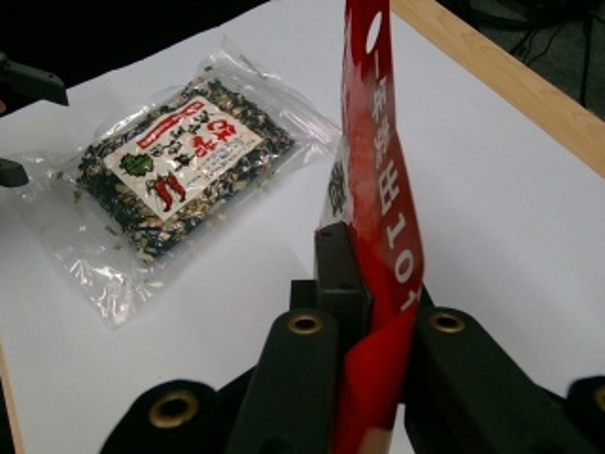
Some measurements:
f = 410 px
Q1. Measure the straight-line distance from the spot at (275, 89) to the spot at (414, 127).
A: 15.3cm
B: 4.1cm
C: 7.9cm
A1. A

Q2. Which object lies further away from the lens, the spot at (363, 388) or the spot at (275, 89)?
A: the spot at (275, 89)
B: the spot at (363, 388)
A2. A

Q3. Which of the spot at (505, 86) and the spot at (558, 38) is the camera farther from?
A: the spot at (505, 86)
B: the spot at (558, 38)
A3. B

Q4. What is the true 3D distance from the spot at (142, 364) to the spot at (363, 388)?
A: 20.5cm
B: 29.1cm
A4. B

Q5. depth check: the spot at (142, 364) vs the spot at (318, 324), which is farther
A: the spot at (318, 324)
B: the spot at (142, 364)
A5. B

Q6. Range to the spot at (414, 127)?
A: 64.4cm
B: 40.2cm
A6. B

